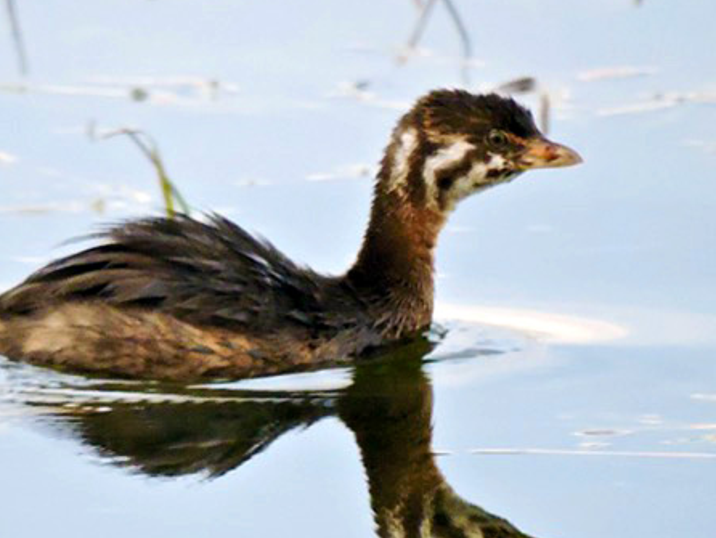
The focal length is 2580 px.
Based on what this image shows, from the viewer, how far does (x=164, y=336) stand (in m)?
10.1

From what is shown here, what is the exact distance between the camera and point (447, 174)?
36.3 feet

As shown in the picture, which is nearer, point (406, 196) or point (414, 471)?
point (414, 471)

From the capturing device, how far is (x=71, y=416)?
31.4 ft

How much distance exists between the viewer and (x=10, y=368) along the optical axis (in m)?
10.0

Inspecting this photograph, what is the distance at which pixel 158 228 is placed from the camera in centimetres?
1020

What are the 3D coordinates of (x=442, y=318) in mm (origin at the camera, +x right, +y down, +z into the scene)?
(362, 214, 11071)

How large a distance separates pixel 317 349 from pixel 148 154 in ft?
4.85

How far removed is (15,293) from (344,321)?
55.0 inches

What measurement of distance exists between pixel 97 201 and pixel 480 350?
2.13 meters

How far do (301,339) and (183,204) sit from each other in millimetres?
1151

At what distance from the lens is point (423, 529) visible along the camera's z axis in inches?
336

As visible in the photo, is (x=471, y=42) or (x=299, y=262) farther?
(x=471, y=42)

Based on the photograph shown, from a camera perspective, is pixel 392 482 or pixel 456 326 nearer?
pixel 392 482

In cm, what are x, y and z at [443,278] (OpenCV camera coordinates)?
(38, 4, 1149)

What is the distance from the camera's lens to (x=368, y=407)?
9960mm

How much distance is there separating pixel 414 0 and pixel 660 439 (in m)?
5.72

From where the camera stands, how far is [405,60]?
1363 centimetres

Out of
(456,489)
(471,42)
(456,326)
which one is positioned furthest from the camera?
(471,42)

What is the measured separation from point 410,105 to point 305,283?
2.58 metres

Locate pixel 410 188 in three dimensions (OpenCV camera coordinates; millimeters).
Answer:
(224, -344, 11064)

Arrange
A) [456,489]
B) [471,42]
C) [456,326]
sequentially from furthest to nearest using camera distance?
[471,42], [456,326], [456,489]

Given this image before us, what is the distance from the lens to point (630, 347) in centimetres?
1050
